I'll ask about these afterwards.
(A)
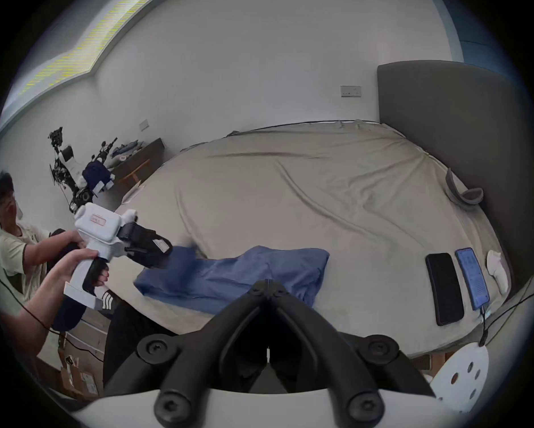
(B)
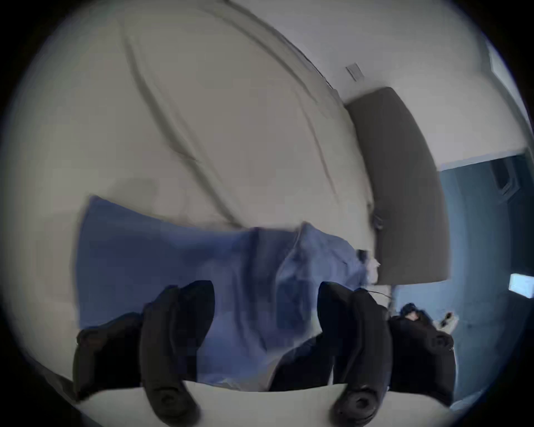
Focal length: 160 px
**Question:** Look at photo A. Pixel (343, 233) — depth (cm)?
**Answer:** 33.8

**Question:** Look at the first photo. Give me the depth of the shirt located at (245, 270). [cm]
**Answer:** 26.8

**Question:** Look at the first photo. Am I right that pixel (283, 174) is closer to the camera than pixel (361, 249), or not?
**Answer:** No

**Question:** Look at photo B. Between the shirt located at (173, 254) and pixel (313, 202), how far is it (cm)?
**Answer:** 28.5

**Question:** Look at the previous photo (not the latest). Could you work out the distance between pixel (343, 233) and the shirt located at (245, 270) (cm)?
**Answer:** 22.9

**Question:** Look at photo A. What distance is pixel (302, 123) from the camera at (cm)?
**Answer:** 119.1

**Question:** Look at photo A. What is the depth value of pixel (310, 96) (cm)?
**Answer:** 105.3

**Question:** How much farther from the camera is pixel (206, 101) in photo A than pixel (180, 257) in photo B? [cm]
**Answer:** 106.2

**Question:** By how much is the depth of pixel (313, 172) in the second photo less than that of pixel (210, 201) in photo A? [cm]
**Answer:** 19.5

